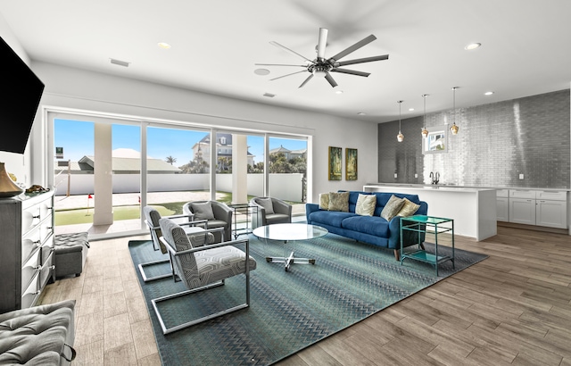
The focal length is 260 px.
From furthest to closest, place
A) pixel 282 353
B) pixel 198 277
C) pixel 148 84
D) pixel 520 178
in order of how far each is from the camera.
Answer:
pixel 520 178, pixel 148 84, pixel 198 277, pixel 282 353

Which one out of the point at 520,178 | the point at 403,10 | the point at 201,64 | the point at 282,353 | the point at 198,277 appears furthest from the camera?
the point at 520,178

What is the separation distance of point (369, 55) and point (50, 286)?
16.8 ft

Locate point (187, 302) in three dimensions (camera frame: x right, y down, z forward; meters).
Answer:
(-0.97, 1.18, 2.62)

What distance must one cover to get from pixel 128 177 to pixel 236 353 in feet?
15.1

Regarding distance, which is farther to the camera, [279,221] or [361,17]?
[279,221]

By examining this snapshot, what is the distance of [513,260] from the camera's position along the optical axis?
12.7 ft

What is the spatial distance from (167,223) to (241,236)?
121 inches

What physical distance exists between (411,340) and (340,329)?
53cm

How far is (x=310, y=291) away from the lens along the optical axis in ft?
9.30

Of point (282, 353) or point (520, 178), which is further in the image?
point (520, 178)

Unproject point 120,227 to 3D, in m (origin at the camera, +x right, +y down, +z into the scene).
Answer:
(-3.27, 0.88, 5.25)

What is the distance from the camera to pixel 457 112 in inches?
292

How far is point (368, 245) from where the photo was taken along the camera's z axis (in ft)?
15.0

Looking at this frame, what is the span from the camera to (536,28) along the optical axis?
3232 mm

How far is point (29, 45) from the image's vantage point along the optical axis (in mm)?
3641

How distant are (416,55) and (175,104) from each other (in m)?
4.48

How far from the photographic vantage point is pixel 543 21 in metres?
3.11

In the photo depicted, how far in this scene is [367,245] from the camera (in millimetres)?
4645

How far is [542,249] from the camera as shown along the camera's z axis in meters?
4.45

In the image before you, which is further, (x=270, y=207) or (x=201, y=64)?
(x=270, y=207)

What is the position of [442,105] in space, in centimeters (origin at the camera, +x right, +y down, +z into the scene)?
(415, -205, 701)

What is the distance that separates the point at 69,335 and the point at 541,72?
23.6ft
